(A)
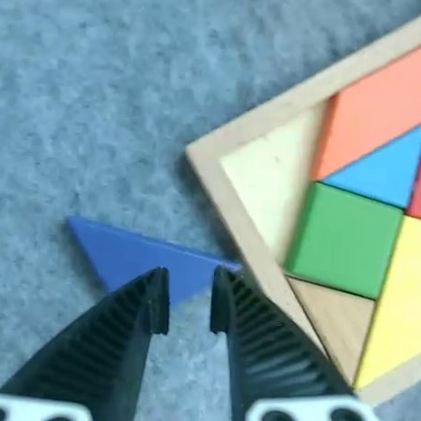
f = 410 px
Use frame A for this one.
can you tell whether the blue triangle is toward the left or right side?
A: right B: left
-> A: right
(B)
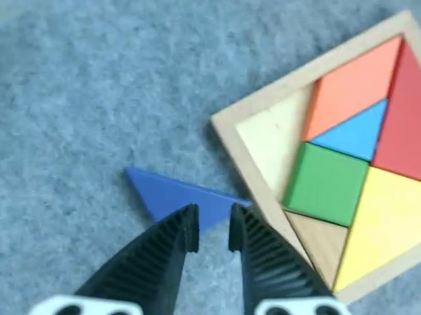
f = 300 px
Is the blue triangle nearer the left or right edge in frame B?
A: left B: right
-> B: right
